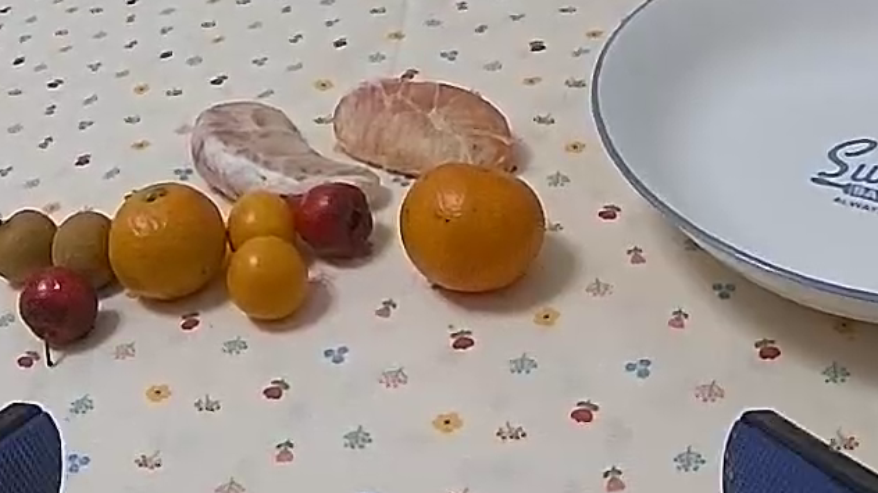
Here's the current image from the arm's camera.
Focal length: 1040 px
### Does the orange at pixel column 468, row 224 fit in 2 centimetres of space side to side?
No.

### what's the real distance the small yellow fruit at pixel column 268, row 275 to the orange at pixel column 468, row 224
6.3 centimetres.

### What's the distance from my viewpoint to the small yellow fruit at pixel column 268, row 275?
31.1 centimetres.

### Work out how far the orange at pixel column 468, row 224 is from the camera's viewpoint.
29.8 centimetres.

